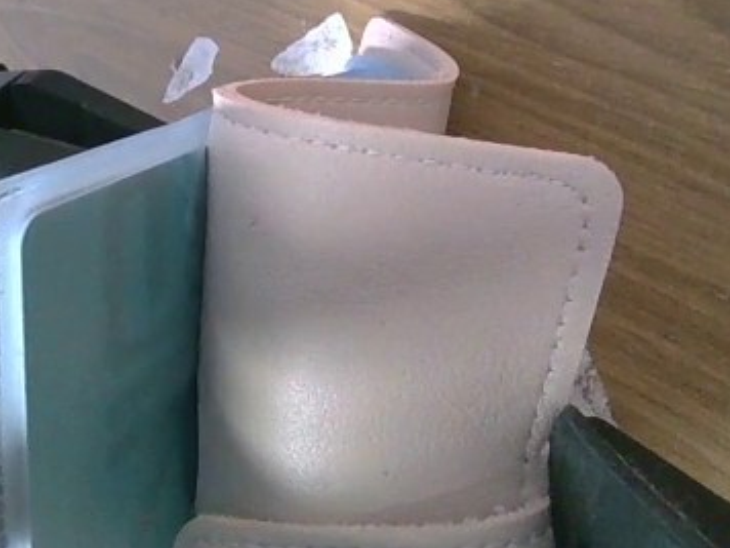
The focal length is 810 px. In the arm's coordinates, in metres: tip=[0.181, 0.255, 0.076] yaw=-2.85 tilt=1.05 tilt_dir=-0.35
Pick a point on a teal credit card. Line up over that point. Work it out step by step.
Teal credit card: at (93, 232)
Going straight down, the gripper lands at: (294, 466)
Error right in the picture: about 0.002 m
Error up in the picture: about 0.028 m
Picture right, in the arm's axes = (cos(yaw), sin(yaw)) = (cos(-2.85), sin(-2.85)) = (-0.958, -0.287)
Picture up, in the arm's axes = (-sin(yaw), cos(yaw)) = (0.287, -0.958)
Move = error right * picture right + error up * picture up = 0.002 * (-0.958, -0.287) + 0.028 * (0.287, -0.958) = (0.006, -0.027) m
Goal = tip + move = (0.181, 0.255) + (0.006, -0.027) = (0.187, 0.228) m
Length of the move = sqrt(0.006^2 + (-0.027)^2) = 0.028 m
Lined up before moving (within 0.02 m)? 0.028 >= 0.02, so no
